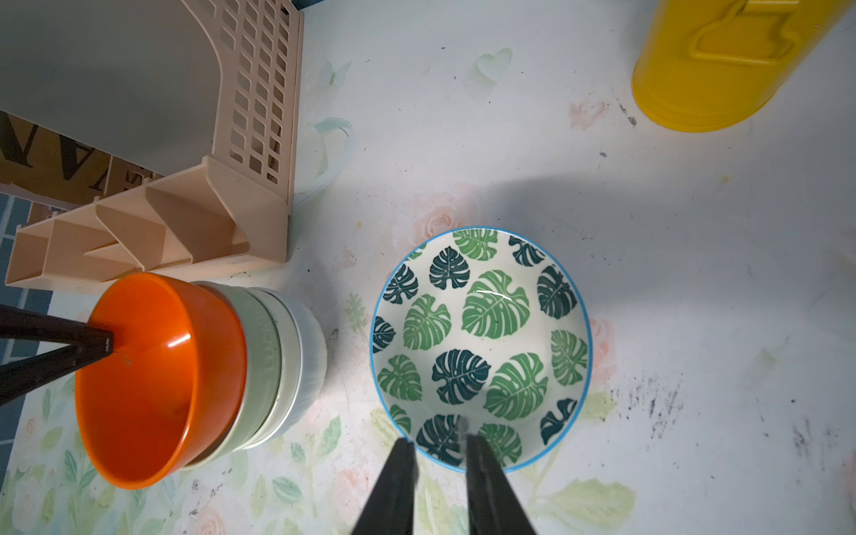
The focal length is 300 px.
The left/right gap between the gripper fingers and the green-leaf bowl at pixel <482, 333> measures 34 mm right.
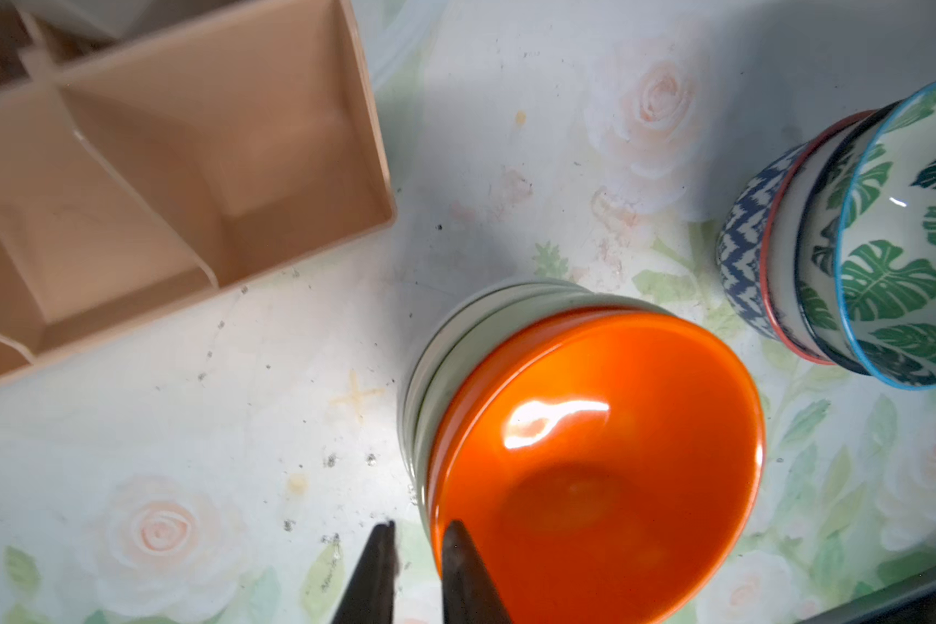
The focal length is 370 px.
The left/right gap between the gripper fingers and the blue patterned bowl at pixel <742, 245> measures 168 mm right.
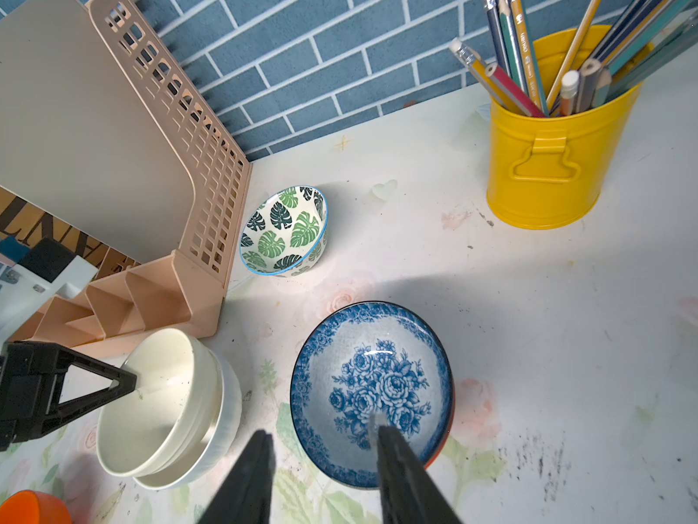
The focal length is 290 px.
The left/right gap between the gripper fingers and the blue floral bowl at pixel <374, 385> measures 48 mm right.
